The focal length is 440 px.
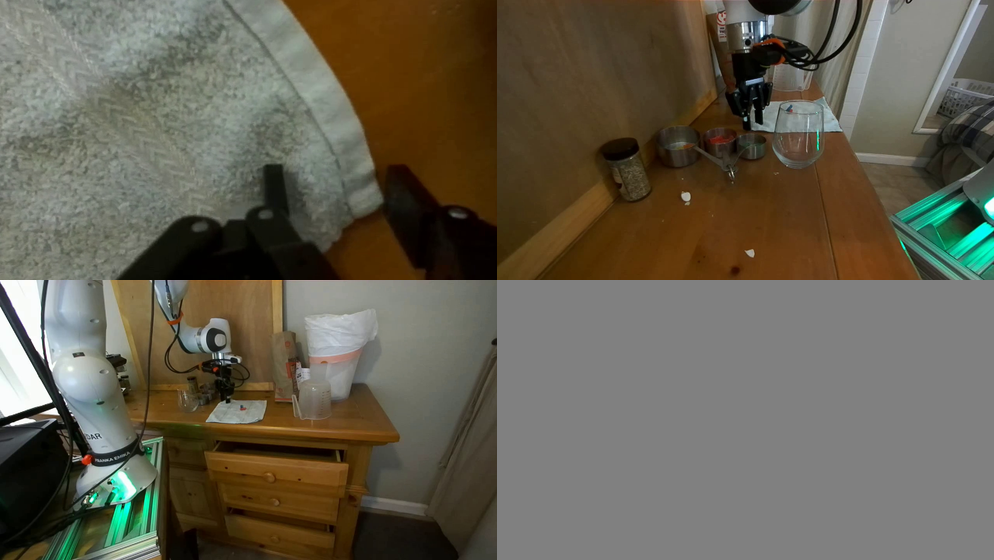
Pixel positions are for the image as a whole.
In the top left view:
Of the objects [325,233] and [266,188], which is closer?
[266,188]

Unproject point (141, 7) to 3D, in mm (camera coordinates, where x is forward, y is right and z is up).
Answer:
(158, -38, 47)

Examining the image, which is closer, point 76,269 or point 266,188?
point 266,188

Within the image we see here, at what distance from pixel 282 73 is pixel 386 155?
5.3 centimetres

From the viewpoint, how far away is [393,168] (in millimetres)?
160

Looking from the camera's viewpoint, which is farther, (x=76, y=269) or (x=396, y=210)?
(x=76, y=269)

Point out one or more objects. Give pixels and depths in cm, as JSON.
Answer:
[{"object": "napkin", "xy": [111, 159], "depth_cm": 17.0}]

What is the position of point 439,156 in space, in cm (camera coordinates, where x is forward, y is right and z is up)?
(17.2, 7.5, -0.7)

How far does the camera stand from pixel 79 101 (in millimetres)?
165

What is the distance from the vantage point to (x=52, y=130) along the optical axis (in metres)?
0.167

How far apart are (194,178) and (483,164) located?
11.4cm

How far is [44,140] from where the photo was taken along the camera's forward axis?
0.551 ft

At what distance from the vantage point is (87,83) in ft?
0.537

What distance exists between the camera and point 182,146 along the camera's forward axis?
16.9 centimetres

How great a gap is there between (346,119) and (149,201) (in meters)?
0.082

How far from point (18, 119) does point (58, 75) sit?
0.075ft

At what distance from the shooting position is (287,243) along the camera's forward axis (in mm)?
106

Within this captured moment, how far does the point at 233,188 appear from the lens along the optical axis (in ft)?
0.562
